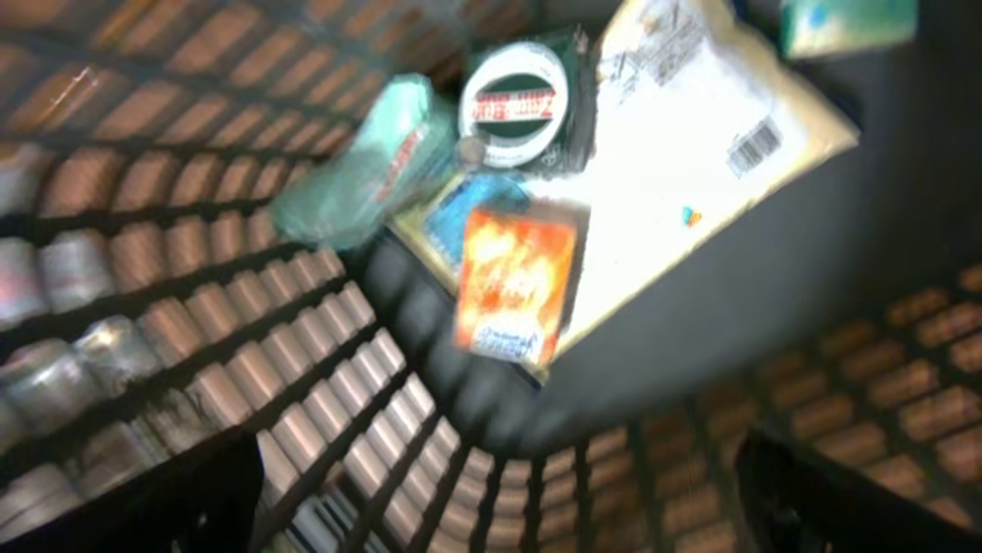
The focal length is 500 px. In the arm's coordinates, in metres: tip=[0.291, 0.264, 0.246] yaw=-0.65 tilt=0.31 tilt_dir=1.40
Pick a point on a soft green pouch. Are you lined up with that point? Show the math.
Soft green pouch: at (361, 162)
Going straight down, the gripper lands at: (539, 288)
Gap right in the picture ≈ -0.093 m
Gap up in the picture ≈ 0.061 m
Picture right, in the arm's axes = (cos(yaw), sin(yaw)) = (cos(-0.65), sin(-0.65)) = (0.796, -0.605)
Picture up, in the arm's axes = (-sin(yaw), cos(yaw)) = (0.605, 0.796)
Move = gap right × picture right + gap up × picture up = -0.093 × (0.796, -0.605) + 0.061 × (0.605, 0.796) = (-0.037, 0.105) m
New position = tip + move = (0.291, 0.264) + (-0.037, 0.105) = (0.254, 0.369) m
Distance to move = √((-0.037)² + 0.105²) = 0.111 m
Lined up (within 0.02 m)? 0.111 ≥ 0.02, so no
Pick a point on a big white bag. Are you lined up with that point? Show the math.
Big white bag: at (692, 169)
Going straight down, the gripper lands at: (539, 288)
Gap right in the picture ≈ 0.072 m
Gap up in the picture ≈ 0.059 m
Picture right, in the arm's axes = (cos(yaw), sin(yaw)) = (cos(-0.65), sin(-0.65)) = (0.796, -0.605)
Picture up, in the arm's axes = (-sin(yaw), cos(yaw)) = (0.605, 0.796)
Move = gap right × picture right + gap up × picture up = 0.072 × (0.796, -0.605) + 0.059 × (0.605, 0.796) = (0.093, 0.003) m
New position = tip + move = (0.291, 0.264) + (0.093, 0.003) = (0.384, 0.267) m
Distance to move = √(0.093² + 0.003²) = 0.093 m
Lined up (within 0.02 m)? 0.093 ≥ 0.02, so no
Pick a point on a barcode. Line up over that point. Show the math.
Barcode: at (755, 146)
Going straight down, the gripper lands at: (539, 288)
Gap right in the picture ≈ 0.100 m
Gap up in the picture ≈ 0.070 m
Picture right, in the arm's axes = (cos(yaw), sin(yaw)) = (cos(-0.65), sin(-0.65)) = (0.796, -0.605)
Picture up, in the arm's axes = (-sin(yaw), cos(yaw)) = (0.605, 0.796)
Move = gap right × picture right + gap up × picture up = 0.100 × (0.796, -0.605) + 0.070 × (0.605, 0.796) = (0.122, -0.005) m
New position = tip + move = (0.291, 0.264) + (0.122, -0.005) = (0.413, 0.259) m
Distance to move = √(0.122² + (-0.005)²) = 0.122 m
Lined up already (within 0.02 m)? 0.122 ≥ 0.02, so no
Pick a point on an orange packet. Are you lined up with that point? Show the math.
Orange packet: at (514, 284)
Going straight down, the gripper lands at: (539, 288)
Gap right in the picture ≈ -0.012 m
Gap up in the picture ≈ 0.001 m
Picture right, in the arm's axes = (cos(yaw), sin(yaw)) = (cos(-0.65), sin(-0.65)) = (0.796, -0.605)
Picture up, in the arm's axes = (-sin(yaw), cos(yaw)) = (0.605, 0.796)
Move = gap right × picture right + gap up × picture up = -0.012 × (0.796, -0.605) + 0.001 × (0.605, 0.796) = (-0.009, 0.008) m
New position = tip + move = (0.291, 0.264) + (-0.009, 0.008) = (0.282, 0.272) m
Distance to move = √((-0.009)² + 0.008²) = 0.012 m
Lined up (within 0.02 m)? 0.012 < 0.02, so yes
